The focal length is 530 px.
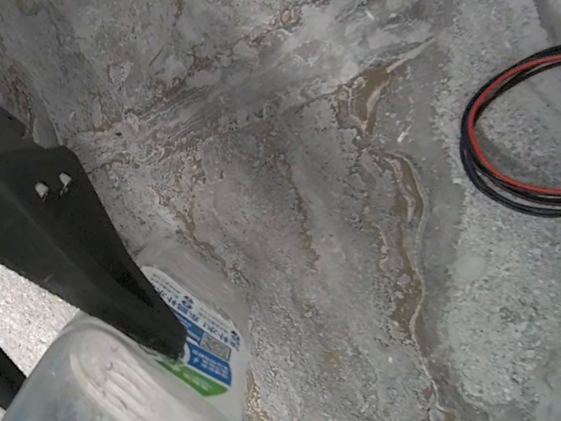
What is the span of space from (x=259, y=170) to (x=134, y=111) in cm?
7.1

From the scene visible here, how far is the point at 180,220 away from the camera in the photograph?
0.932 ft

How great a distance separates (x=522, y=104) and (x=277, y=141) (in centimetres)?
10.5

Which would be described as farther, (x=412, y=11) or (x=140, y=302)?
(x=412, y=11)

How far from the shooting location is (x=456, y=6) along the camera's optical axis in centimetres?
29.5

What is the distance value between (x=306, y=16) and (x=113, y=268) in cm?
17.9

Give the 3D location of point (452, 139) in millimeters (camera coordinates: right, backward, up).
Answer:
(72, -298, 29)

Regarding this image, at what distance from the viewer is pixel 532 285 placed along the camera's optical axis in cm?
30.5

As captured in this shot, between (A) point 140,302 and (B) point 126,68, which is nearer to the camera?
(A) point 140,302

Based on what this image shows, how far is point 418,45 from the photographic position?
29.4 cm

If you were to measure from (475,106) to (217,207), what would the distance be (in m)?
0.12

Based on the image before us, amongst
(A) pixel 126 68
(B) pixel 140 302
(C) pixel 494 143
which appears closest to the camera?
(B) pixel 140 302

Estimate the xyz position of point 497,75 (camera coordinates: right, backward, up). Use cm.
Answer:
(8.6, -29.1, 5.3)

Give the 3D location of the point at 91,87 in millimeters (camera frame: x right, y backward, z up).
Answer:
(-99, -277, 63)

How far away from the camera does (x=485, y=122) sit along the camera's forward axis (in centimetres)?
29.9

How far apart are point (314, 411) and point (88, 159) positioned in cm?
17.3

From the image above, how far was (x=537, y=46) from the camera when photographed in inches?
11.82

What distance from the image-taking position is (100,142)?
27.8cm

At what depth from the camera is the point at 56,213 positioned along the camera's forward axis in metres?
0.14

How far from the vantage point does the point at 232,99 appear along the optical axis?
28.5 centimetres

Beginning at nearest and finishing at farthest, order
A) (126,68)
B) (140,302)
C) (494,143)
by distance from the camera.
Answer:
(140,302), (126,68), (494,143)

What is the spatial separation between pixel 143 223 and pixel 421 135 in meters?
0.14
